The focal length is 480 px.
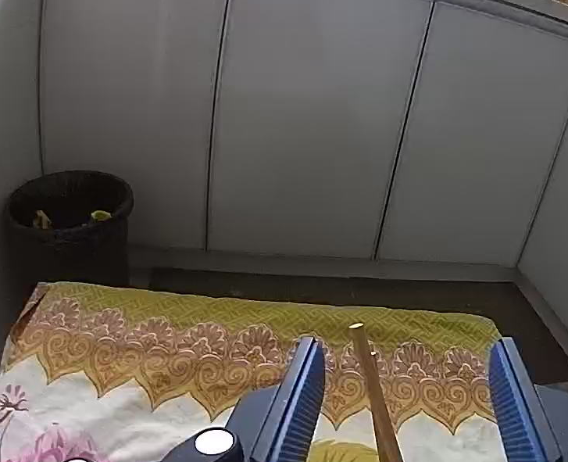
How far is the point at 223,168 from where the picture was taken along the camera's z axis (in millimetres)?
1014

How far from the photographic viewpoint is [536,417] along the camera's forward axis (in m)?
0.083

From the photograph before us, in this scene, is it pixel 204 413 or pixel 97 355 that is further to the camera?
pixel 97 355

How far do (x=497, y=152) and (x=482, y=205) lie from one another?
0.139 metres

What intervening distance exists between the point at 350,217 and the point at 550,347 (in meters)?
0.582

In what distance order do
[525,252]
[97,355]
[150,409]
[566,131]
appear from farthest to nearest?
1. [525,252]
2. [566,131]
3. [97,355]
4. [150,409]

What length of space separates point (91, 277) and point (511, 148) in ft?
3.039

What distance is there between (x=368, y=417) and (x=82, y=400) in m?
0.291

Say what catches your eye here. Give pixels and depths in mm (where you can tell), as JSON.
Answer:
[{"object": "floral cloth", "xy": [51, 458]}, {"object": "dark waste bin", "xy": [70, 215], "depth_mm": 937}, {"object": "gap showed wooden chopsticks", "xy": [384, 426], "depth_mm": 262}]

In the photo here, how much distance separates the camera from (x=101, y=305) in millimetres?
556

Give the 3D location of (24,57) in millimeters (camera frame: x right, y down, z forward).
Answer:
(-535, -328, 811)

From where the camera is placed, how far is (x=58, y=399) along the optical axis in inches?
16.91

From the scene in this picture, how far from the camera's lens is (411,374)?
51.3 cm

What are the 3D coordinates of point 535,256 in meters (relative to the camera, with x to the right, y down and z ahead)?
(0.632, 0.067, 1.102)

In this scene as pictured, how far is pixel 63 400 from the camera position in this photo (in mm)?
428

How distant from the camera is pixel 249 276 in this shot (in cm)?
114.6

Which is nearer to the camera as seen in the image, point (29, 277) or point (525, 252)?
point (29, 277)

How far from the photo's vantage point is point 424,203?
3.545ft
